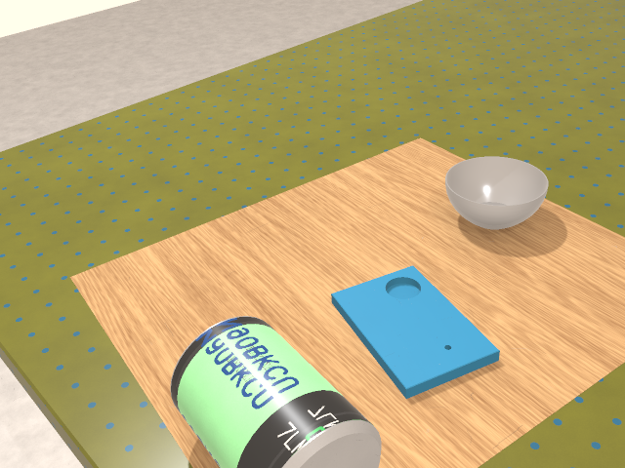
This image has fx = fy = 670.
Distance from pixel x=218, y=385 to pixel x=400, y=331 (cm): 16
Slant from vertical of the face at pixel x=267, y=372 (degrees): 88
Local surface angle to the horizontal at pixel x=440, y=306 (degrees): 0
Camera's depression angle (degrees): 34
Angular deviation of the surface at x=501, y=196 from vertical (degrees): 47
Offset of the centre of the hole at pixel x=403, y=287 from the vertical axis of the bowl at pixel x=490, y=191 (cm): 14
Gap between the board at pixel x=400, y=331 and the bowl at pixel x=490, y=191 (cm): 7
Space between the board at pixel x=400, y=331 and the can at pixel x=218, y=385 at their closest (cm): 6
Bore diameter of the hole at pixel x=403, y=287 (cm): 3
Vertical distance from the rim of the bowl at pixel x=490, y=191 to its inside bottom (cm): 4
